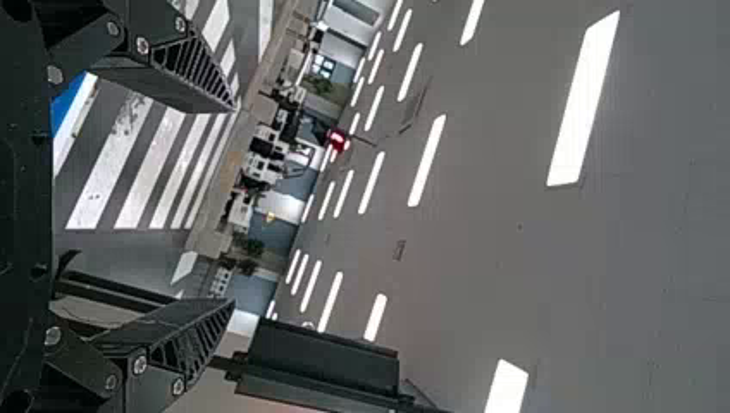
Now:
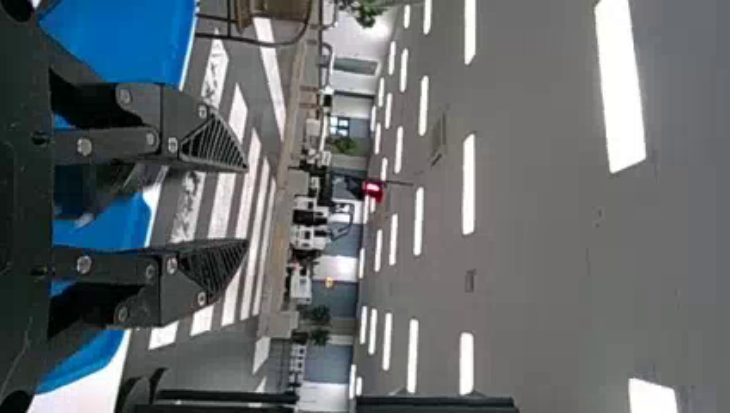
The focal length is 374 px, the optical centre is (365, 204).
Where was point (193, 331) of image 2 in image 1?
[118, 224]
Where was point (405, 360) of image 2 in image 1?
[322, 307]
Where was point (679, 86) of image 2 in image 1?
[624, 127]
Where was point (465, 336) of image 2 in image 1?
[381, 297]
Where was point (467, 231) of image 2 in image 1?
[411, 204]
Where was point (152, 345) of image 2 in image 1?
[70, 225]
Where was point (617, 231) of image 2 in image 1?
[533, 238]
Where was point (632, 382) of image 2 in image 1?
[501, 362]
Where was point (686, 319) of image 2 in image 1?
[557, 322]
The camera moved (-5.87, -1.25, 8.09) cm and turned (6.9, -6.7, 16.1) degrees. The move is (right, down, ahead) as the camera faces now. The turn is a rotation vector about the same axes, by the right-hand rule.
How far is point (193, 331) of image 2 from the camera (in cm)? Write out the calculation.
Match in image 1: (118, 224)
Lens distortion: small
Corrected for the turn = (118, 224) rotated by (-6.9, 6.7, -16.1) degrees = (192, 326)
Shift in y = 326 − 331 = -5 px, too small to triangulate
Depth ≈ 294.4 cm
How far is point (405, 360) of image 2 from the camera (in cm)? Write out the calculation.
Match in image 1: (322, 307)
Lens distortion: small
Corrected for the turn = (322, 307) rotated by (-6.9, 6.7, -16.1) degrees = (402, 359)
Shift in x = 402 − 405 = -3 px, too small to triangulate
Depth ≈ 684.7 cm
